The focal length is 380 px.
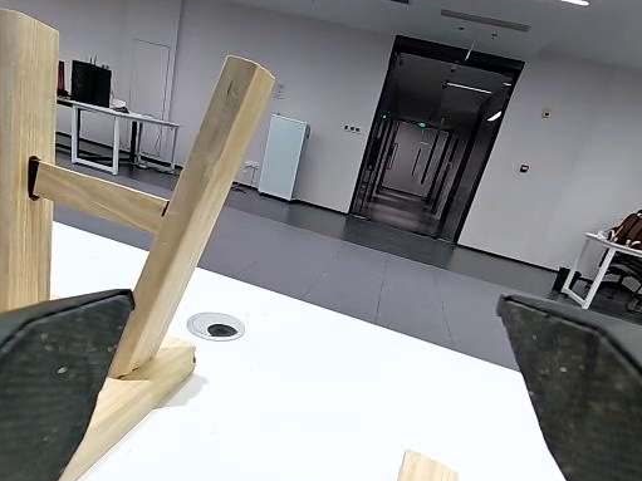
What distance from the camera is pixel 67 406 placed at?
0.066m

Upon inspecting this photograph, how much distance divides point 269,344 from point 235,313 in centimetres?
7.0

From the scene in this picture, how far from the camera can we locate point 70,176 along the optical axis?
0.874 feet

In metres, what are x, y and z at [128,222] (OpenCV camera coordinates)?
(-0.128, -0.011, 0.255)

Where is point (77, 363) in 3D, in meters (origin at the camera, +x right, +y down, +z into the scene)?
(-0.046, 0.023, 0.070)

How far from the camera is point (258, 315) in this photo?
1.420 feet

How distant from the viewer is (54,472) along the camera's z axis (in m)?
0.062

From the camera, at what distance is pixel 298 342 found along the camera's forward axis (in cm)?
39.8

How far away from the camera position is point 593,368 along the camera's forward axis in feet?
0.204

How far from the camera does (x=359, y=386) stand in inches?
13.66

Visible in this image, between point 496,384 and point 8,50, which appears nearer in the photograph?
point 8,50

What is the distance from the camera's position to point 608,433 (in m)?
0.058

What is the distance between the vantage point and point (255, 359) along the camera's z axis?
1.136 feet

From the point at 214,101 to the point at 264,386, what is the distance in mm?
219

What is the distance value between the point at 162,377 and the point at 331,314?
0.257 metres

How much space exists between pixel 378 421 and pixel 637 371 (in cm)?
28.1

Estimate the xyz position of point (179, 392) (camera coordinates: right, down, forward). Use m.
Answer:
(-0.107, 0.114, 0.277)

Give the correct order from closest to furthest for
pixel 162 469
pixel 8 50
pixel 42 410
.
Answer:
pixel 42 410 → pixel 162 469 → pixel 8 50

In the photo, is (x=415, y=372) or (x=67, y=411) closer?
(x=67, y=411)

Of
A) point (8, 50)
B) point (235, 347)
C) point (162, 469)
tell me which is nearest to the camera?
point (162, 469)

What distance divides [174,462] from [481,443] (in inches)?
9.64

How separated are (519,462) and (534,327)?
0.298 meters

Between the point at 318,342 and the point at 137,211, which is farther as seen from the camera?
the point at 318,342
